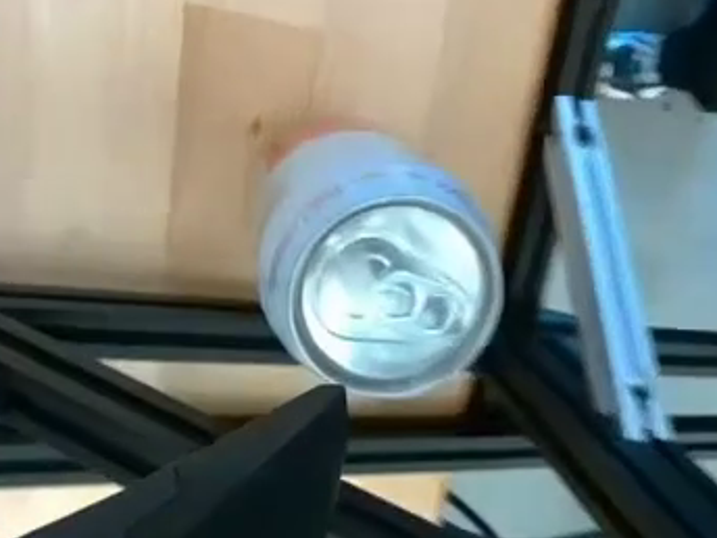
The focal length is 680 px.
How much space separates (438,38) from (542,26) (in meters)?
0.047

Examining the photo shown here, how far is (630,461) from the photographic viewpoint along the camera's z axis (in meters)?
0.215

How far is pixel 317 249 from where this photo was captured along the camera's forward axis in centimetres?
18.9

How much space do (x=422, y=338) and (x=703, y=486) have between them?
105 millimetres

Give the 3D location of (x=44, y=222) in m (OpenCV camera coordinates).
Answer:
(-0.110, -0.016, 0.266)

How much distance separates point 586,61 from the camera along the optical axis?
28.4 cm

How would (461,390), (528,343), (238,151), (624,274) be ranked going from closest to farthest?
1. (624,274)
2. (238,151)
3. (528,343)
4. (461,390)

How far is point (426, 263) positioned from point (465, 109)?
110mm

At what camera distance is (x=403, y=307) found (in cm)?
20.1

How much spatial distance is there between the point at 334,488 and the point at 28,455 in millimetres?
220

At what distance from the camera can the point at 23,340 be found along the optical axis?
0.233m

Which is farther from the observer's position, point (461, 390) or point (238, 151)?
point (461, 390)

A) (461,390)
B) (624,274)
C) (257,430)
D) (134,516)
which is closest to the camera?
(134,516)

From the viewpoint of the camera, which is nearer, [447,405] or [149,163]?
[149,163]

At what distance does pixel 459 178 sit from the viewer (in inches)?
11.54

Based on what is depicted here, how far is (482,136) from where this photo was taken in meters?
0.289

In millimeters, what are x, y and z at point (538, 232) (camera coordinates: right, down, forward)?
(83, -17, 302)

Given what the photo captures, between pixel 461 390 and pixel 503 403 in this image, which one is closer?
pixel 503 403

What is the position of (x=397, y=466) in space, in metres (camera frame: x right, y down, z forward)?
(0.018, 0.090, 0.309)

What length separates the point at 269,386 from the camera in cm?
30.2

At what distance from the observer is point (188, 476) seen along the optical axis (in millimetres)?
76

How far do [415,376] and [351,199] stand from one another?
5.7cm

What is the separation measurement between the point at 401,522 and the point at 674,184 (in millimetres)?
759
